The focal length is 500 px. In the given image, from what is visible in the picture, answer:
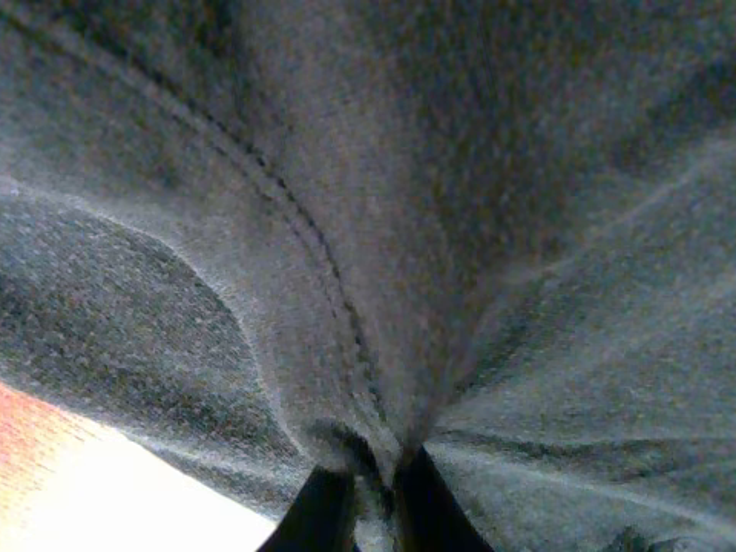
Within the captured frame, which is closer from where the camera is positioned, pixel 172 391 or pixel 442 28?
pixel 442 28

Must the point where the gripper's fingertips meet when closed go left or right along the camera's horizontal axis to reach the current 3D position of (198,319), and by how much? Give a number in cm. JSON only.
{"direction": "left", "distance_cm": 3.3}

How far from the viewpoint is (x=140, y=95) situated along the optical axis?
0.238ft

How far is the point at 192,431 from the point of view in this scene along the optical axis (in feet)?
0.347

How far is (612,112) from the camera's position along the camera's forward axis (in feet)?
0.247

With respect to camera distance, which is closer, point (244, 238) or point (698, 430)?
point (244, 238)

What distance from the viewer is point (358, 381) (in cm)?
9.2

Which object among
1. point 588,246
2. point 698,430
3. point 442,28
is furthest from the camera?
point 698,430

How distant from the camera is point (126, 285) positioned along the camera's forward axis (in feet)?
0.296

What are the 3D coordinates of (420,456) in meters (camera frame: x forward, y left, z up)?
(0.080, -0.009, -0.029)

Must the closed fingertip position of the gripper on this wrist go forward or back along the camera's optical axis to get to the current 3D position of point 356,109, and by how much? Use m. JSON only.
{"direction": "back", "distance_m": 0.022}

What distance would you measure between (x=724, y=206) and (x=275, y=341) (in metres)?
0.084

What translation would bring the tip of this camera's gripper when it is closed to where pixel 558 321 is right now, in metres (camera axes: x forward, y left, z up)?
(0.001, -0.035, 0.025)

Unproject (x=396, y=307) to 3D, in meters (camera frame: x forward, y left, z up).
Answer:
(0.088, -0.005, -0.006)

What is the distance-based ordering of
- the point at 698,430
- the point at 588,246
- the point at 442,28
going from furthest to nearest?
the point at 698,430
the point at 588,246
the point at 442,28

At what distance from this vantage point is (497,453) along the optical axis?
11.3cm

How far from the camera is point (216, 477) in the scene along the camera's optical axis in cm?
11.5

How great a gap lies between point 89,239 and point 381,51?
0.190 ft

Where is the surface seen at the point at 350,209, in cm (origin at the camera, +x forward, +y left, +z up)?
(8.2, 0.3, 1.1)

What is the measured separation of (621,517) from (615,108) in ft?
0.379

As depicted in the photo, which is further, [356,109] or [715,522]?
[715,522]

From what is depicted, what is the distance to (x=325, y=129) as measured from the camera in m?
0.076

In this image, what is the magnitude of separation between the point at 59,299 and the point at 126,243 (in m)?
0.018

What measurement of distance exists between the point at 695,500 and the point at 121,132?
0.514 ft

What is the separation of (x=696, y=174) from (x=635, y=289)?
2.3cm

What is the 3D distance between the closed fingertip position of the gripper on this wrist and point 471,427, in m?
0.026

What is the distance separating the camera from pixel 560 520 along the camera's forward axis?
135 millimetres
